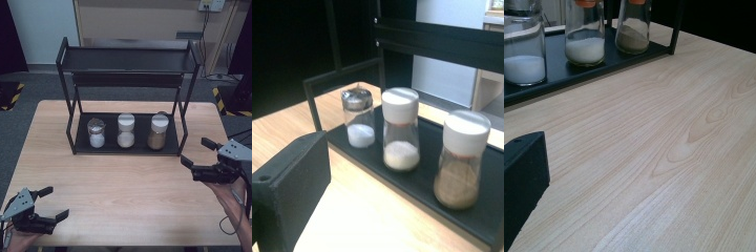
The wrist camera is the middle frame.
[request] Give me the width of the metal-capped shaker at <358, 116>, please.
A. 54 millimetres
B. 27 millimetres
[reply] A. 54 millimetres
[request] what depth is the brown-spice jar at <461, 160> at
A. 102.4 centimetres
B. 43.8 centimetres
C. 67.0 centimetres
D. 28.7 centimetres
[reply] D. 28.7 centimetres
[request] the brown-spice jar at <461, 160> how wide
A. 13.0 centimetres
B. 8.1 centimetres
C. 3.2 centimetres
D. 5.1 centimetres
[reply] D. 5.1 centimetres
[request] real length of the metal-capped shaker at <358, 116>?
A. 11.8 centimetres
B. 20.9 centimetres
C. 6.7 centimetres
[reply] A. 11.8 centimetres
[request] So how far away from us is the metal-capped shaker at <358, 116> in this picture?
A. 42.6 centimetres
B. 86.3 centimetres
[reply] A. 42.6 centimetres
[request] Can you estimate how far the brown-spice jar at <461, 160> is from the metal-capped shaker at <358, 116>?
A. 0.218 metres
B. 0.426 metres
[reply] A. 0.218 metres
